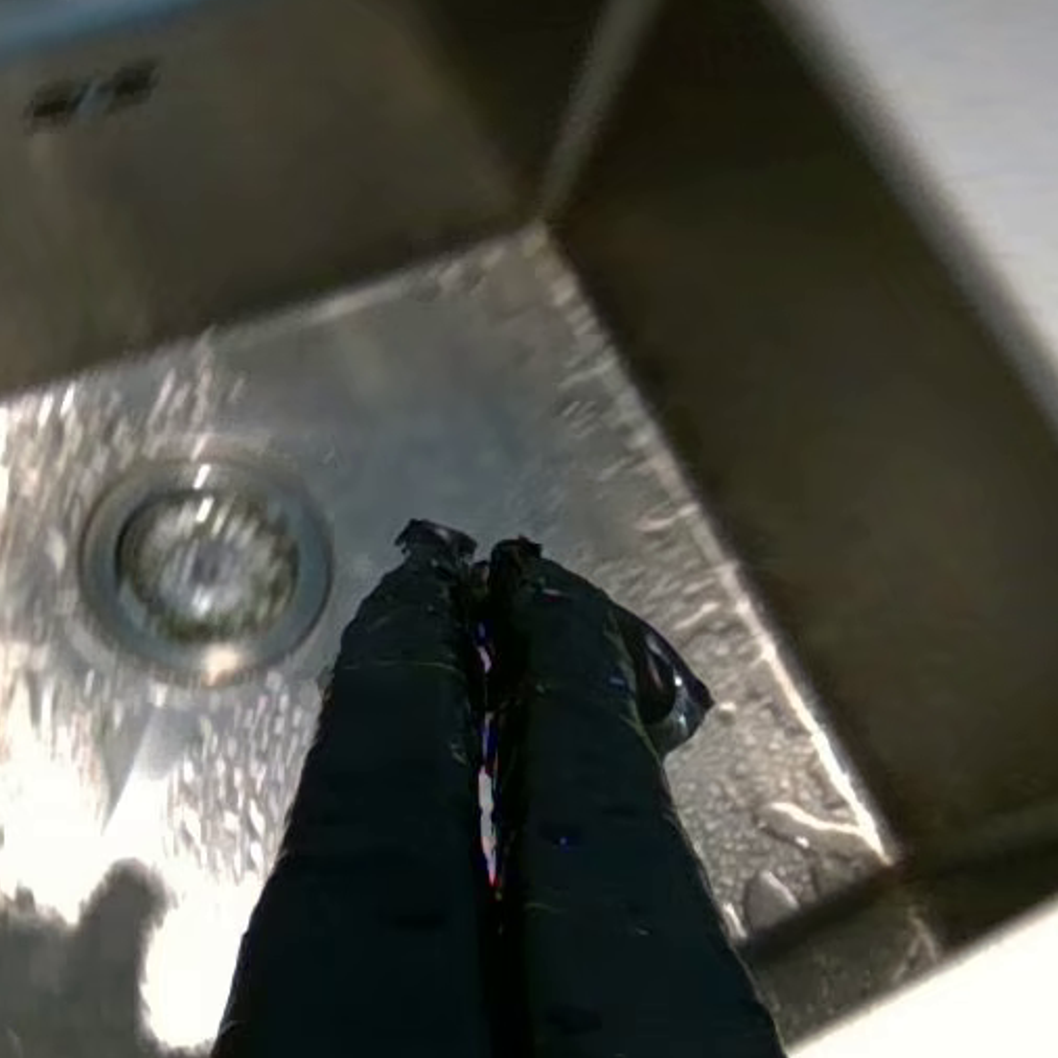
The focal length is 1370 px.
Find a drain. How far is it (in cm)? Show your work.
Location: (199, 532)
Endpoints: (80, 571), (329, 571)
Apparent span = 329 − 80 = 249 px
Physical span ≈ 11.3 cm
Distance from the camera = focal length × physical span ÷ apparent span = 1370 × 11.3 ÷ 249 = 62.2 cm
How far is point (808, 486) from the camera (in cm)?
58.4
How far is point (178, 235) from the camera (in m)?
0.578
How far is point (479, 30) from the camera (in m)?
0.542
